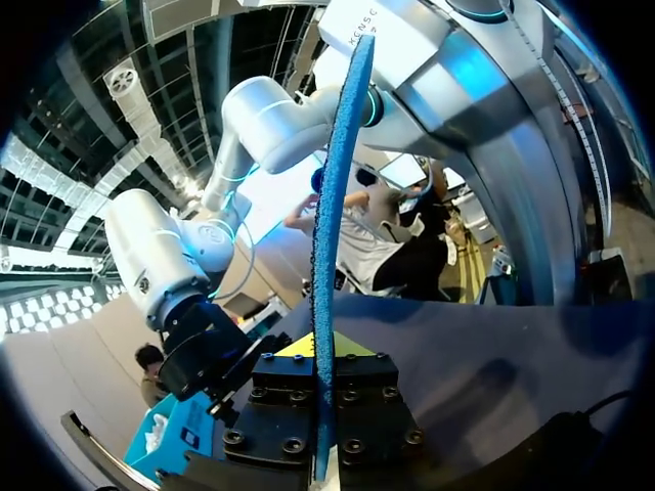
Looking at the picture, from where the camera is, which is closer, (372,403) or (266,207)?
(372,403)

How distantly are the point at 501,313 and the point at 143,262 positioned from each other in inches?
18.36

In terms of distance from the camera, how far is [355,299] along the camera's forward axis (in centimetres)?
65.5

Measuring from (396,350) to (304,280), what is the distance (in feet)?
5.618

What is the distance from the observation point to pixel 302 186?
1734 mm

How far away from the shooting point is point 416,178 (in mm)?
2186

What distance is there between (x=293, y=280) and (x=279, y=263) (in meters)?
0.229

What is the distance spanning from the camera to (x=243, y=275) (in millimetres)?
2159

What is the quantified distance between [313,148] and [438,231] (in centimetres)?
200.5

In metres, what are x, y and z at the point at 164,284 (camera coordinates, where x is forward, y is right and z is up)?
(0.163, -0.154, -0.033)

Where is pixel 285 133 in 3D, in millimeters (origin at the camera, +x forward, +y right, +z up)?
(297, -63, 181)

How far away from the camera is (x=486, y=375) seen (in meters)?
0.181

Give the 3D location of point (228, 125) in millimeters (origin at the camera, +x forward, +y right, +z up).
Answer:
(310, -172, 222)

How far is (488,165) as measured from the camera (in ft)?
1.215

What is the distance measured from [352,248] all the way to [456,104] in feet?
3.964

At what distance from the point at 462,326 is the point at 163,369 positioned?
385mm

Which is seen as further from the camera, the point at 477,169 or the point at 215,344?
the point at 477,169

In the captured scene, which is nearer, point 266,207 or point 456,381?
point 456,381

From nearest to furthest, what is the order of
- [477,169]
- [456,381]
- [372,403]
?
[372,403] < [456,381] < [477,169]

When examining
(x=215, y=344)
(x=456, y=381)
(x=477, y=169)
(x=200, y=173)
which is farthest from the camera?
(x=200, y=173)

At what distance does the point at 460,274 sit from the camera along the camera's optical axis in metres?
1.495

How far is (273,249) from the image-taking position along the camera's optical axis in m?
2.208

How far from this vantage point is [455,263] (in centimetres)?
164.6
